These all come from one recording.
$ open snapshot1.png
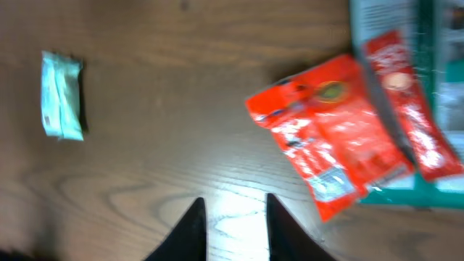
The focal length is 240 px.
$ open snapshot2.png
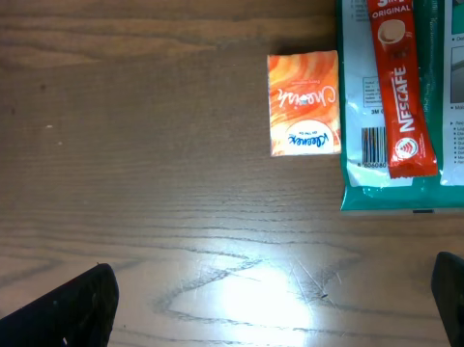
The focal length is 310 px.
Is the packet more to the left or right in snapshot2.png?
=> Right
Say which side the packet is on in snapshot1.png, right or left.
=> Right
